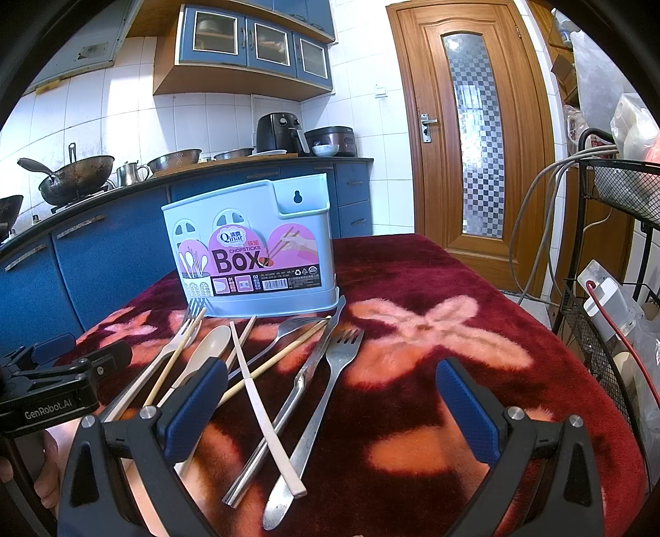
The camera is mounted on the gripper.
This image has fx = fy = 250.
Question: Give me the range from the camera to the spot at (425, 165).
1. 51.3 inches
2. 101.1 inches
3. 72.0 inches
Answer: 1.

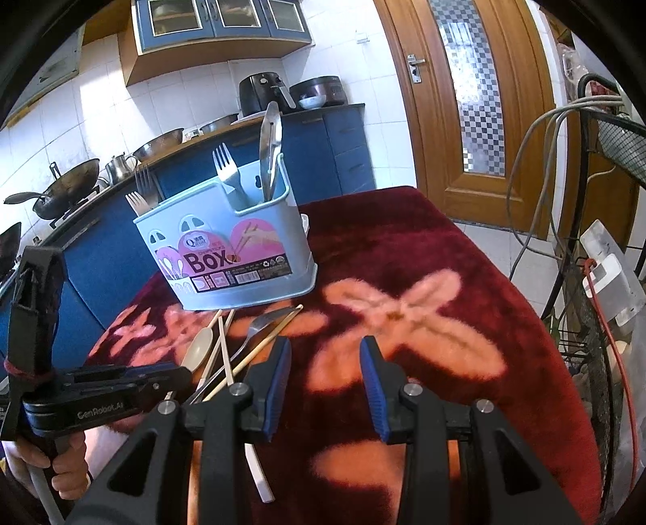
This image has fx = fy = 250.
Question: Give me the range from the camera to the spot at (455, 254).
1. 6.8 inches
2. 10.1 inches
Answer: 2.

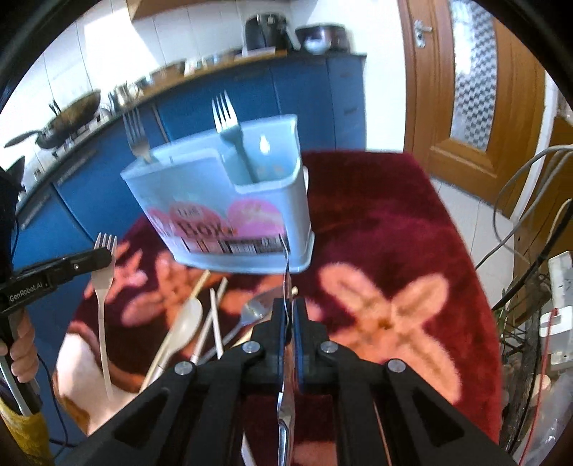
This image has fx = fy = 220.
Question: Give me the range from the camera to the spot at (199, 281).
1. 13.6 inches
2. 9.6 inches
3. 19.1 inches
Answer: 2.

